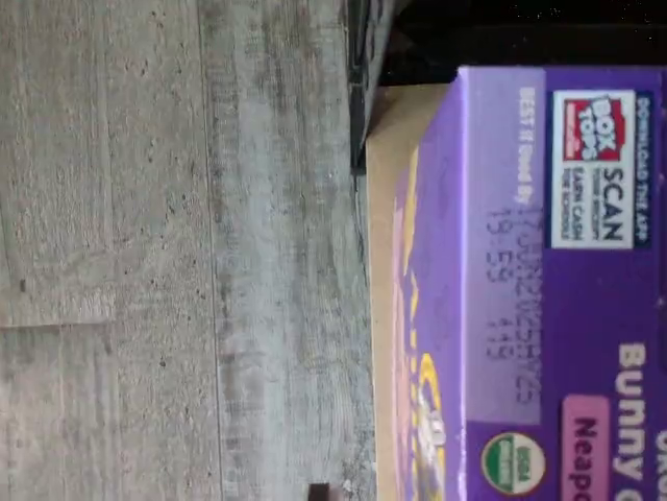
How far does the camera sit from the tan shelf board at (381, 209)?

Approximately 11.7 in

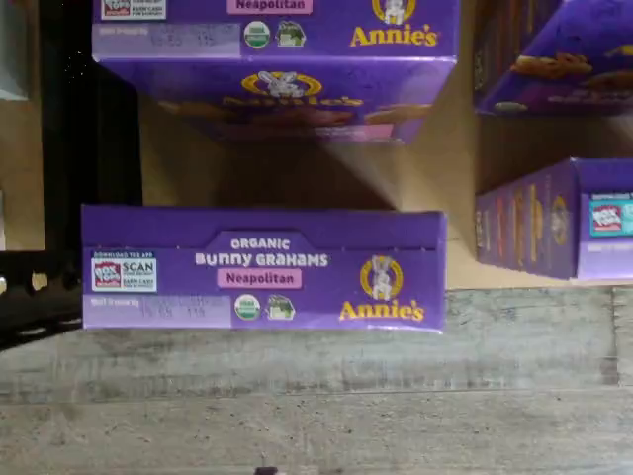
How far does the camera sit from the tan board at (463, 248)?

Approximately 16.4 in

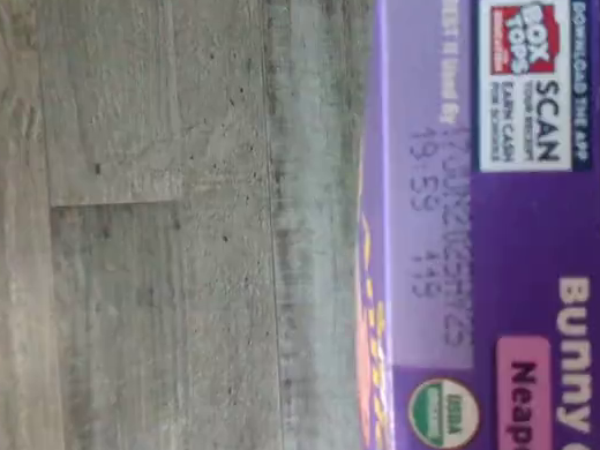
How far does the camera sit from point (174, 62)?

Approximately 17.9 in

